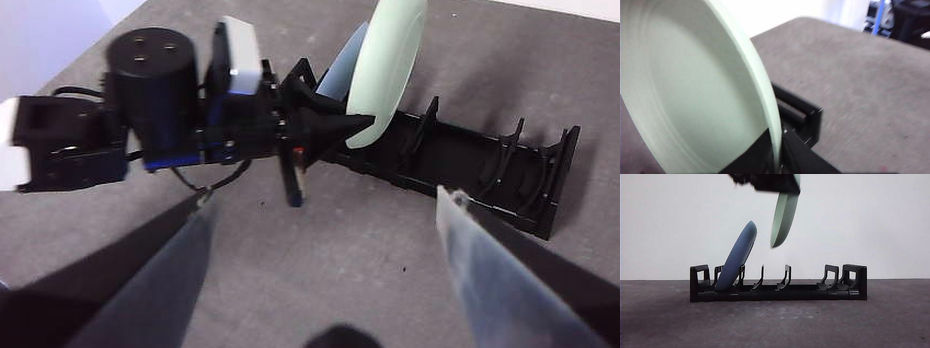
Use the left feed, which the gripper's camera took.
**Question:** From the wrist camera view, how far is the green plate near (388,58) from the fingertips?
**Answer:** 349 mm in a straight line.

